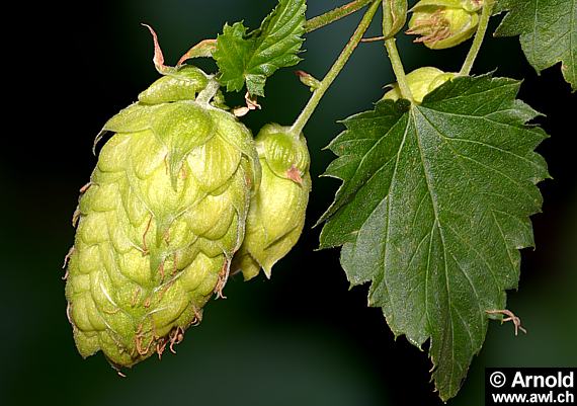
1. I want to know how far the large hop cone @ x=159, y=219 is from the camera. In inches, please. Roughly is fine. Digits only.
7
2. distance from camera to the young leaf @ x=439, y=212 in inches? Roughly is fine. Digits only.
8
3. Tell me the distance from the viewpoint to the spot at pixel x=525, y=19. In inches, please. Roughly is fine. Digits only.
8
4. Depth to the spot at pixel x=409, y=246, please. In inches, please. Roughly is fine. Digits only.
8
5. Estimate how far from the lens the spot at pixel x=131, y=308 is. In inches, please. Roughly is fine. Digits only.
7
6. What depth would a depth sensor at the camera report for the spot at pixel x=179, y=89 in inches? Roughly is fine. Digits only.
7
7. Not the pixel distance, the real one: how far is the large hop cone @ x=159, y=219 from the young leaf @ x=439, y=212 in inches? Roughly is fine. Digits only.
2
